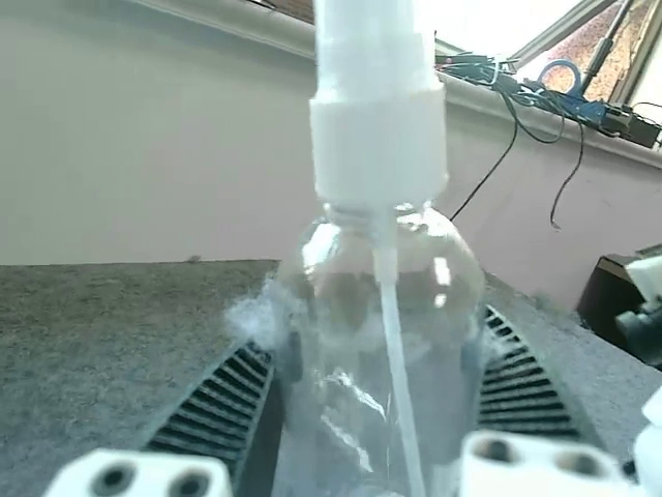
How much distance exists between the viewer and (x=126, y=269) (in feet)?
1.480

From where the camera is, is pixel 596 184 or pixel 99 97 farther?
pixel 596 184

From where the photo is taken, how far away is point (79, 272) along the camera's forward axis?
1.390 feet

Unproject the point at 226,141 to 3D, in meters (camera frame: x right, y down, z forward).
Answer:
(-0.106, -0.108, 0.471)

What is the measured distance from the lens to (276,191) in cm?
53.1

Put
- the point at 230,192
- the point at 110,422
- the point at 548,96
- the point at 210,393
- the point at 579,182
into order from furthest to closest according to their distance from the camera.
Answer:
the point at 579,182, the point at 548,96, the point at 230,192, the point at 110,422, the point at 210,393

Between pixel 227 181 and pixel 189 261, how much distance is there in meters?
0.096

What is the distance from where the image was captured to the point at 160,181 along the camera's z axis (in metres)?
0.452

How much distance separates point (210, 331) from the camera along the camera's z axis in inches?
15.51

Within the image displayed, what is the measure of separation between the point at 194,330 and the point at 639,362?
53.4cm

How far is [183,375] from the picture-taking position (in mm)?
338

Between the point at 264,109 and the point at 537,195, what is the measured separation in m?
0.577

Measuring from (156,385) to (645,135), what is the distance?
1009 millimetres

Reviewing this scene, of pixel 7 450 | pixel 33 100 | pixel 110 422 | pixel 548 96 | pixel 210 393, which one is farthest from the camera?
pixel 548 96

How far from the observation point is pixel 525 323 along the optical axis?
23.44 inches

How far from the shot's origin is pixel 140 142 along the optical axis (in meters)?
0.425

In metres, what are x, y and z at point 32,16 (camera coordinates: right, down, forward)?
(-0.220, -0.172, 0.343)

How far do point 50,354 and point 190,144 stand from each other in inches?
8.86

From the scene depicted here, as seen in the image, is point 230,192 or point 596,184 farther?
point 596,184

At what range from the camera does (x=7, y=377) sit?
29.3 cm

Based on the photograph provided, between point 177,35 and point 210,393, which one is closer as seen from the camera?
point 210,393

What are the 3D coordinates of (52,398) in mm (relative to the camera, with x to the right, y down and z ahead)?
(-171, 91, 287)

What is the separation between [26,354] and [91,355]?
4.0cm
